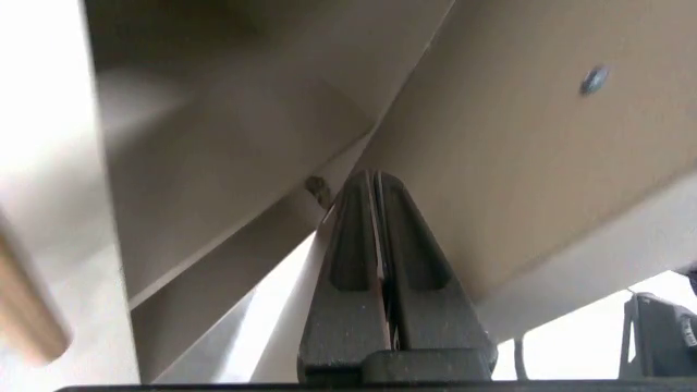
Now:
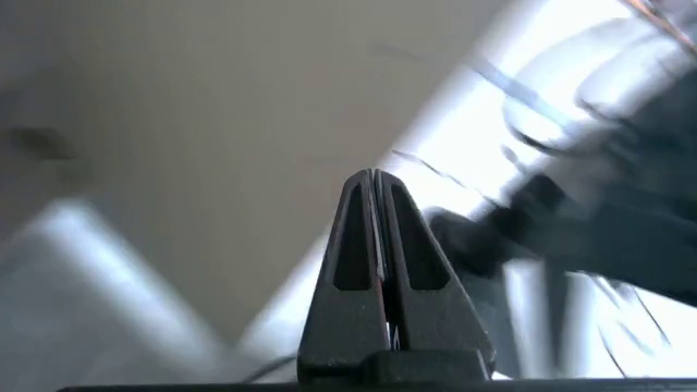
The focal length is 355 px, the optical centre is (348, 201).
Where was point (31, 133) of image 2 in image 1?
[310, 180]
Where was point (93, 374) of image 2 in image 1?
out of view
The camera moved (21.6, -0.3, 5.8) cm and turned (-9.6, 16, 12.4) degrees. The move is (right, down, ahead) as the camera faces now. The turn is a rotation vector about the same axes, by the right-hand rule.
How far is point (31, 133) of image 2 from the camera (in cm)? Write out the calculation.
In image 1: (310, 180)
Lens distortion: too large to triangulate
Depth ~ 51.6 cm
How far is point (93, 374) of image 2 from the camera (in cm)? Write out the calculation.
In image 1: out of view, so can't triangulate
Depth ~ 58.2 cm
